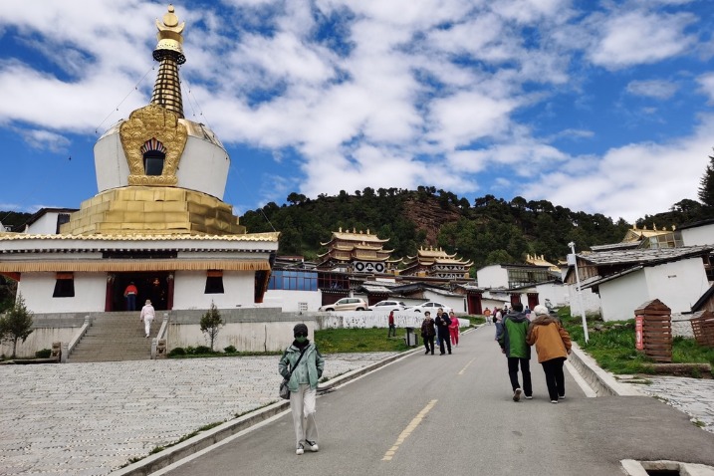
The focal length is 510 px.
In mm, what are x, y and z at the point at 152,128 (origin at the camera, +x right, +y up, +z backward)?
(-11091, 5924, -27797)

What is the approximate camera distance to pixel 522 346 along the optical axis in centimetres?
934

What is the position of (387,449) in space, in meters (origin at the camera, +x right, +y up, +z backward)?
(0.37, -2.56, -6.20)

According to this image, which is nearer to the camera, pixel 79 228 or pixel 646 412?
pixel 646 412

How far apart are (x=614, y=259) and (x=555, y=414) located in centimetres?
2586

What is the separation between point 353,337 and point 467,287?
36507 mm

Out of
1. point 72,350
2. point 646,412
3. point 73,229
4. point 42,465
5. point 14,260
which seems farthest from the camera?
point 73,229

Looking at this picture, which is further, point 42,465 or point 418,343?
point 418,343

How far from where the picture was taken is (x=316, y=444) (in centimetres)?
646

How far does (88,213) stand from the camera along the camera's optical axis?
26.4 meters

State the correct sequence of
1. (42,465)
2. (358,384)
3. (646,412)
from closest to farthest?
(42,465) → (646,412) → (358,384)

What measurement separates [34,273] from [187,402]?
56.4ft

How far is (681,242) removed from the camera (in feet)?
130

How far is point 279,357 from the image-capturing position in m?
18.5

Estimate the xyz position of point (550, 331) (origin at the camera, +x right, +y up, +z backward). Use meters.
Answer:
(3.42, -1.65, -9.05)

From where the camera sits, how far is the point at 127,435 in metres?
7.59

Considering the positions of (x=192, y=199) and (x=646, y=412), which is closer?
(x=646, y=412)

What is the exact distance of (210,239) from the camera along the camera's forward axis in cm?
2427

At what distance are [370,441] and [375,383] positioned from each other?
5.92 meters

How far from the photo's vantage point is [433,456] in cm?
577

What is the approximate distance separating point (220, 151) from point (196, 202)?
14.0 feet

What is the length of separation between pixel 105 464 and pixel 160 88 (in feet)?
96.3

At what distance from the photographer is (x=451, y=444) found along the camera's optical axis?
20.4ft
